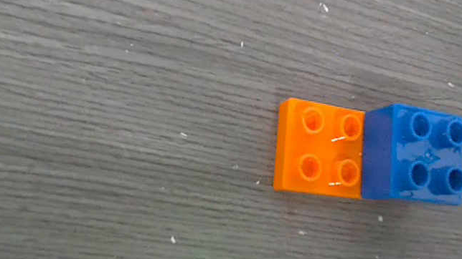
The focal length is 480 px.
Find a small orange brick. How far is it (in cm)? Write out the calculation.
Pixel: (320, 129)
Opposite edges: (316, 193), (324, 104)
Size in pixels = sqrt((324 - 316)^2 + (193 - 104)^2) = 89 px
Actual size ≈ 3.2 cm
Depth = focal length * actual size / size in pixels = 480 * 3.2 / 89 = 17.3 cm
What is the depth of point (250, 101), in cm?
18.1
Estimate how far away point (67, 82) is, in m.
0.157
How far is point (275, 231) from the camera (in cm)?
17.9
